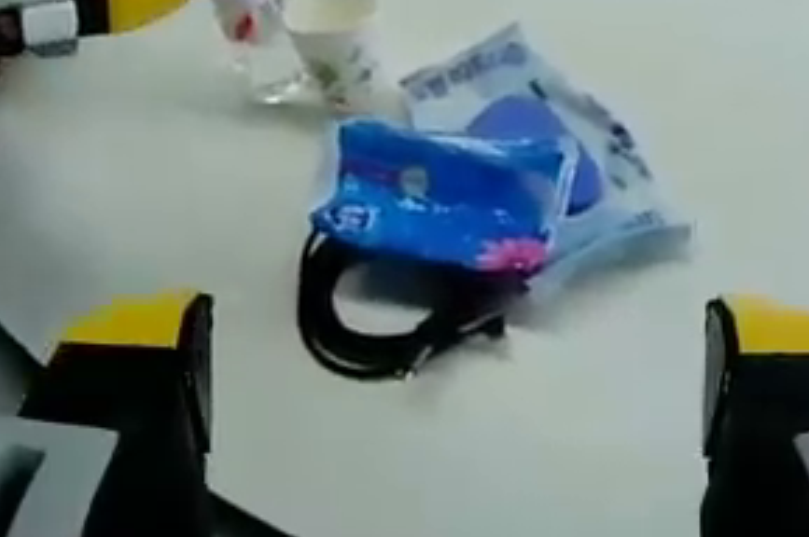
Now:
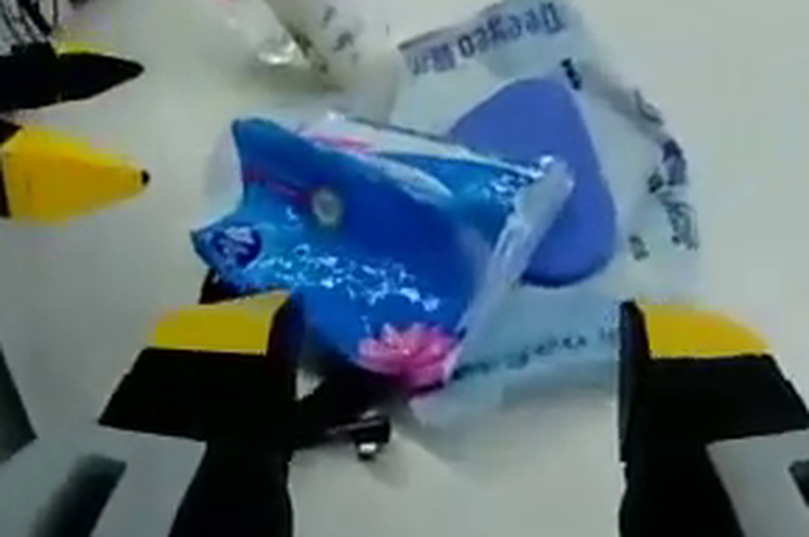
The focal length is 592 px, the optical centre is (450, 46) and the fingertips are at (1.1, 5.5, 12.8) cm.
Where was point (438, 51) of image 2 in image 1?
[433, 82]
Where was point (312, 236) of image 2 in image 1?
[406, 202]
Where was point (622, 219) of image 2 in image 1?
[602, 170]
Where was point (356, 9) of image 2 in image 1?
[374, 51]
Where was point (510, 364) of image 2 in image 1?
[573, 254]
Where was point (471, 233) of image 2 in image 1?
[538, 176]
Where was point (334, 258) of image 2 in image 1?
[432, 212]
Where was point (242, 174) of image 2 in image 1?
[340, 167]
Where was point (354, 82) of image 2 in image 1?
[362, 110]
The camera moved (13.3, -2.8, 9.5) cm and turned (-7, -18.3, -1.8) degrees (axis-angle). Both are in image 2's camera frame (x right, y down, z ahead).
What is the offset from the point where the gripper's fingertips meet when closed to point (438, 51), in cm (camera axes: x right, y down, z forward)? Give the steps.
Match in image 1: (433, 82)
Lens distortion: small
With the camera's turn undone = (433, 82) rotated by (7, 18.3, 1.8) degrees = (627, 11)
Disparity in x = 627 - 438 = 189 px
Pixels from centre = 627 - 450 = 177 px
Depth = (focal length · move right - pixels from centre · move ahead) / disparity = (592 · 13.3 - 177 · 9.5) / 189 = (7873.6 - 1681.5) / 189 = 6192.1 / 189 = 32.8 cm
Right of the camera = (x - centre x) · depth / focal length = (438 - 450) · 32.8 / 592 = -0.7 cm
Down from the camera = (y - centre y) · depth / focal length = (51 - 46) · 32.8 / 592 = 0.3 cm
From the fingertips = (right, down, depth) - fingertips = (-0.7, 0.3, 32.8) - (1.1, 5.5, 12.8) = (-1.8, -5.2, 20.0) cm
Would the fingertips close on that exact spot? no
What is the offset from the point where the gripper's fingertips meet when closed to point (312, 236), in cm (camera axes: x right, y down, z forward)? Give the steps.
Match in image 1: (406, 202)
Lens distortion: small
With the camera's turn undone = (406, 202) rotated by (7, 18.3, 1.8) degrees = (593, 131)
Disparity in x = 593 - 312 = 281 px
Pixels from centre = 593 - 450 = 143 px
Depth = (focal length · move right - pixels from centre · move ahead) / disparity = (592 · 13.3 - 143 · 9.5) / 281 = (7873.6 - 1358.5) / 281 = 6515.1 / 281 = 23.2 cm
Right of the camera ≈ -5.7 cm
Down from the camera ≈ 7.9 cm
From the fingertips = (right, down, depth) - fingertips = (-5.7, 7.9, 23.2) - (1.1, 5.5, 12.8) = (-6.8, 2.4, 10.4) cm
Would the fingertips close on that exact spot? no
